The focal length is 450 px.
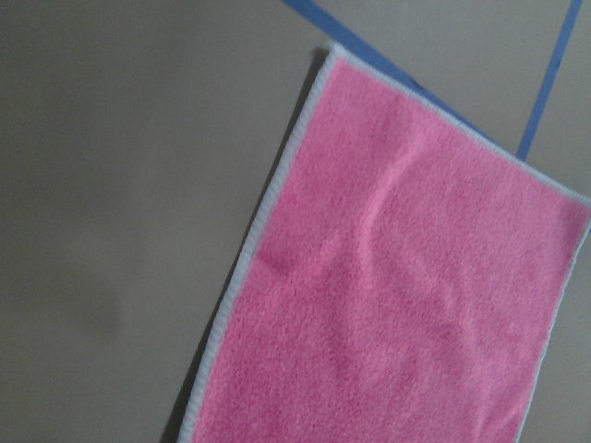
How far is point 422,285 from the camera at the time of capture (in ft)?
0.881

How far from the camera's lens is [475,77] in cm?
28.5

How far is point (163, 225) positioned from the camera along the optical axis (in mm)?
209

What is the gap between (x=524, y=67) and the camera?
11.93 inches

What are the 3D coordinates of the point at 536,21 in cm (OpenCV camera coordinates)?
(13.7, -13.6, 30.5)

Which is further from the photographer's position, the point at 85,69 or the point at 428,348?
the point at 428,348

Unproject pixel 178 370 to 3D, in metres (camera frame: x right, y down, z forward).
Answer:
(-0.075, 0.072, 0.217)

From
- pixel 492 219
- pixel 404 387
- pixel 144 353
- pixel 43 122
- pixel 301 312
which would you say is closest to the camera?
pixel 43 122

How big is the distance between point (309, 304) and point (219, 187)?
7.6 cm

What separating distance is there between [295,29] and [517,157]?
172mm

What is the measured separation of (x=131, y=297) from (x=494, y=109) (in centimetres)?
24.1

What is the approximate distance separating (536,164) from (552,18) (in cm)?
10.2

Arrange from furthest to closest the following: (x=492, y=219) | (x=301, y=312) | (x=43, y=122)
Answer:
(x=492, y=219)
(x=301, y=312)
(x=43, y=122)

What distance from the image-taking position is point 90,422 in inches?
7.94

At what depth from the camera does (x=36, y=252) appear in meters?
0.187

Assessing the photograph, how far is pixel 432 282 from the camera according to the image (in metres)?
0.272

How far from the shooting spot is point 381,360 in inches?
10.23

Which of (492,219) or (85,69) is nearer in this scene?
(85,69)

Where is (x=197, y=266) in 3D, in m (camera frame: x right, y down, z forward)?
(-0.066, 0.021, 0.217)

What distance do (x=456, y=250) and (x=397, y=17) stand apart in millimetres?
143

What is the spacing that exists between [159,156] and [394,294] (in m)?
0.146

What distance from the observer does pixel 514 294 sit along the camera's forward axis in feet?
1.028
